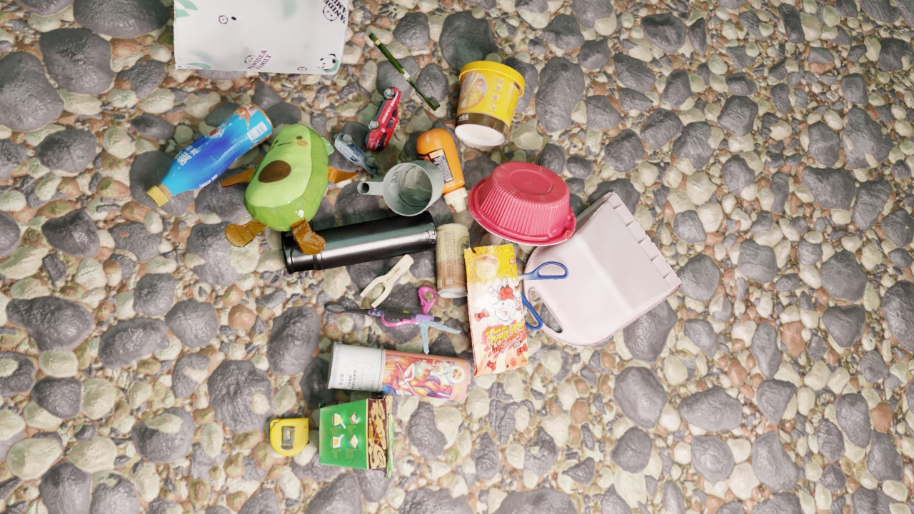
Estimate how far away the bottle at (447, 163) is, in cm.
113.9
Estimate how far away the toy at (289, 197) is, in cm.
103.2
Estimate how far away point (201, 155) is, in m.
1.01
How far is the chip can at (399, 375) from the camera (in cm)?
102.1
